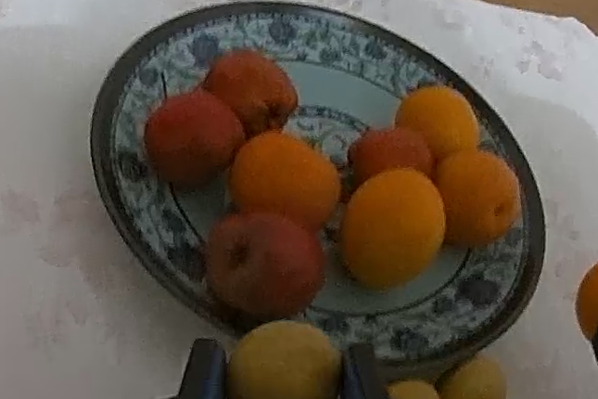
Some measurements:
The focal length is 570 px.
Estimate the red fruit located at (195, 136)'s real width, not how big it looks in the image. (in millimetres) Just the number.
31
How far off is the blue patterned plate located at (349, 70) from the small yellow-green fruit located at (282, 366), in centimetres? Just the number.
17.8
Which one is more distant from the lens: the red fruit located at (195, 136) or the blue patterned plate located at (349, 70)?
blue patterned plate
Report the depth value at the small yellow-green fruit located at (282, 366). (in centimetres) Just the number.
10.9
